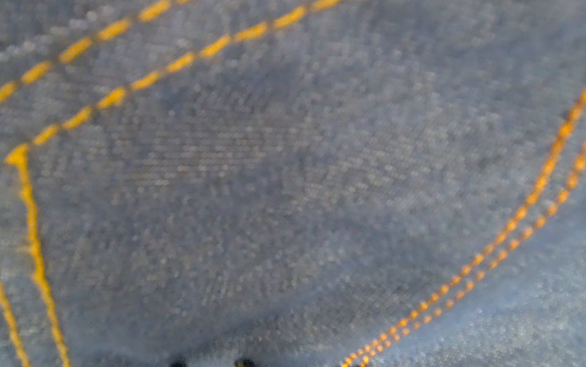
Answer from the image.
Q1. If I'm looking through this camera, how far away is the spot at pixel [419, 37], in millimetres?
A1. approximately 64 mm

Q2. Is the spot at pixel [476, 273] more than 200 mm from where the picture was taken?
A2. no

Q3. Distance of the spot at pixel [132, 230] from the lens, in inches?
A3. approximately 2.6 in

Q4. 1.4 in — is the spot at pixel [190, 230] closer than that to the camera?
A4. no

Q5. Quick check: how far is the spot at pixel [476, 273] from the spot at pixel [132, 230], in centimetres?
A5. approximately 7.7 cm

